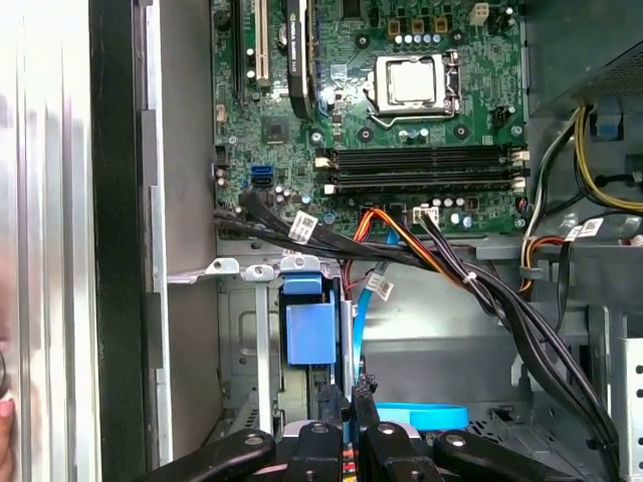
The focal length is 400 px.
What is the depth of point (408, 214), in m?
0.30
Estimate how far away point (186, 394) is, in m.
0.24
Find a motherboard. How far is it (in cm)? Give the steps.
Location: (356, 105)
Edge pixels: (215, 117), (523, 117)
Span in the image = 523 - 215 = 308 px
Physical span ≈ 24.2 cm
Depth = focal length * physical span / span in the image = 400 * 24.2 / 308 = 31.4 cm
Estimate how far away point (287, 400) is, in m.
0.18
